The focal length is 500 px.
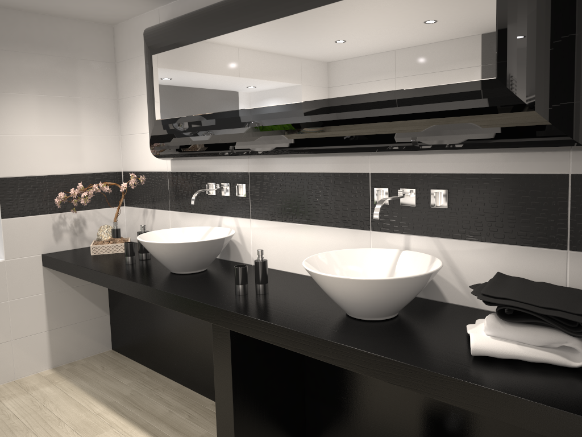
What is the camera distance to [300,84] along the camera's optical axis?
2290 millimetres

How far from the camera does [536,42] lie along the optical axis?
162 centimetres

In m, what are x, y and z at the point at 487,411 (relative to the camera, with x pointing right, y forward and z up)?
(0.55, 1.40, -0.58)

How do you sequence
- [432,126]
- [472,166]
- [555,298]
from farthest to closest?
[472,166] > [432,126] > [555,298]

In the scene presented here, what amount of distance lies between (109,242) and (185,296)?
4.61 ft

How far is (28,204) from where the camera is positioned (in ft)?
11.5

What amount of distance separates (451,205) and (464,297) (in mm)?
390

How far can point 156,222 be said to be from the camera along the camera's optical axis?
3729mm

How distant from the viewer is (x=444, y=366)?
5.06 feet

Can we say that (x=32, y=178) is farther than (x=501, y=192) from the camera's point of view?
Yes

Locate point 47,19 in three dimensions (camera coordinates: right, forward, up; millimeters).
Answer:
(-1712, 3541, 1284)

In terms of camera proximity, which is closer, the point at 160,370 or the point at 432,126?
the point at 432,126

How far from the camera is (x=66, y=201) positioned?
360cm

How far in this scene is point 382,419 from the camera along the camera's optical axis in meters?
2.24

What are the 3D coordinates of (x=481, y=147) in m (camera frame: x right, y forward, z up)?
(0.71, 1.87, 0.20)

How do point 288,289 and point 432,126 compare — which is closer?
point 432,126

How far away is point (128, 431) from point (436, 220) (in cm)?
204

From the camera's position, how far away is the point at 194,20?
2.83 metres

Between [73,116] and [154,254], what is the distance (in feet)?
5.10

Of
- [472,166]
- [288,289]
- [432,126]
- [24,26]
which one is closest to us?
[432,126]

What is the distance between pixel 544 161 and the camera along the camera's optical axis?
1.85 metres

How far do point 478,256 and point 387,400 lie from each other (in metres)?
0.74

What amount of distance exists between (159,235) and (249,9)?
1.42 metres
